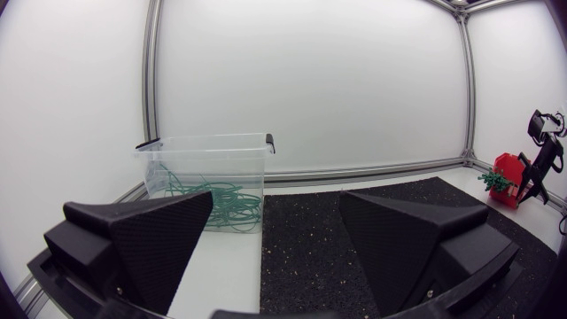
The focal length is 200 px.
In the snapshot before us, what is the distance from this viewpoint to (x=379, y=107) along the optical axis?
61.9cm

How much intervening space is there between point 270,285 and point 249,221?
0.154 metres

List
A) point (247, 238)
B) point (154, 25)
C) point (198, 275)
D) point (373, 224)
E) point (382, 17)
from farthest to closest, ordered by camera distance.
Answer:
point (382, 17)
point (154, 25)
point (247, 238)
point (198, 275)
point (373, 224)

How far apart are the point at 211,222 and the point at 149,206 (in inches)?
13.27

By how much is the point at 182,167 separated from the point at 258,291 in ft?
0.785

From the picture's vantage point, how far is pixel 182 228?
2.86 inches

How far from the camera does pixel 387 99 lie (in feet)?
2.017

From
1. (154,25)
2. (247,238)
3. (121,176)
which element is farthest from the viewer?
(154,25)

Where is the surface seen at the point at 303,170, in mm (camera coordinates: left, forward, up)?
(-92, 644, -84)

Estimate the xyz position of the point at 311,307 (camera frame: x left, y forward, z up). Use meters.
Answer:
(-0.044, 0.182, -0.199)

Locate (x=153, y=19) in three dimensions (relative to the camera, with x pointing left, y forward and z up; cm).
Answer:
(40.8, 48.8, 41.9)

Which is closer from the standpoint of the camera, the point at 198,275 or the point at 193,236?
the point at 193,236

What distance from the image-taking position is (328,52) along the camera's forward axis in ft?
1.900

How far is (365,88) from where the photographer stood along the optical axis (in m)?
0.605

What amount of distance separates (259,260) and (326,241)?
0.121 metres

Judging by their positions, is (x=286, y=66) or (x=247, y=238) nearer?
(x=247, y=238)

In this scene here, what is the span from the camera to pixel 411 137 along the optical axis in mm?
645

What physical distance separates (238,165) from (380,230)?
0.922 ft

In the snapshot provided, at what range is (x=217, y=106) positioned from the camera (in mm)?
601

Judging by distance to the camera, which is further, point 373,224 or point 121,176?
point 121,176

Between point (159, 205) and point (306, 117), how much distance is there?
1.914 ft

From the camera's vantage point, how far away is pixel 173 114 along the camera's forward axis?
1.964ft

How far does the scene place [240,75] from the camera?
0.585 m
